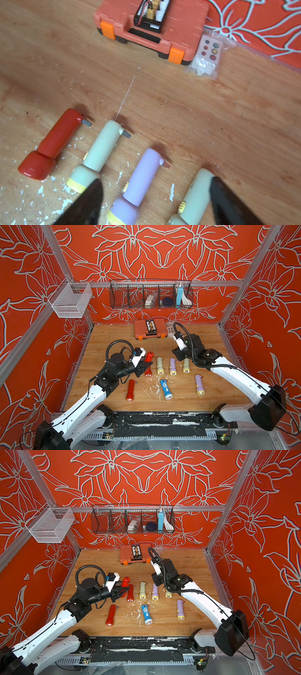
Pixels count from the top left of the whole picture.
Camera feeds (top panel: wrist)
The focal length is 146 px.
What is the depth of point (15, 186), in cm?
26.0
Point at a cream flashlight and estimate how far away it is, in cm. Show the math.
Position in the image: (196, 196)
Edges: (182, 201), (205, 211)
Size in pixels = √((205 − 182)² + (211 − 201)²) = 25 px
True size ≈ 4.0 cm
Depth = focal length × true size / size in pixels = 146 × 4.0 / 25 = 23.4 cm
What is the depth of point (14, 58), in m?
0.36
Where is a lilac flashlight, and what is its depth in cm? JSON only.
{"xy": [140, 184], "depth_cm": 24.9}
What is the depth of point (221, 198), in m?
0.08
